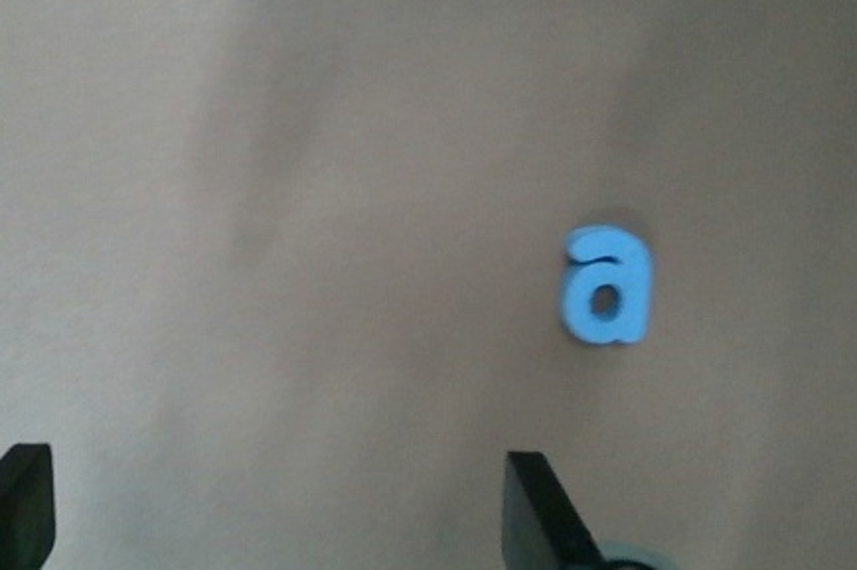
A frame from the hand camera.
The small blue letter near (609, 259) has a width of 2.4 centimeters.
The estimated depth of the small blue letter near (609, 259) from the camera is 21.3 centimeters.
